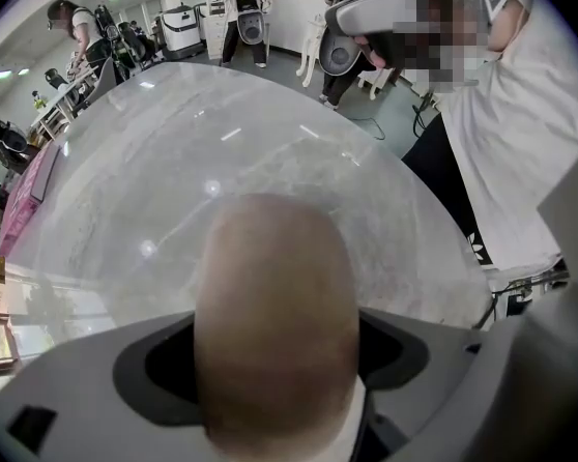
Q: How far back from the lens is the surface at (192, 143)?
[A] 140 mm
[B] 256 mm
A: A
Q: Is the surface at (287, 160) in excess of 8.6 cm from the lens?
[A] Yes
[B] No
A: A
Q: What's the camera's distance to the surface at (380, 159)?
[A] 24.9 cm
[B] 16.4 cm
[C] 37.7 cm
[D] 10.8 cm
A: B
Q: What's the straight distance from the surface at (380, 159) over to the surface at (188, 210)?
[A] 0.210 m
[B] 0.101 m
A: A
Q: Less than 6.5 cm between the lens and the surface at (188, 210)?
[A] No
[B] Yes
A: A
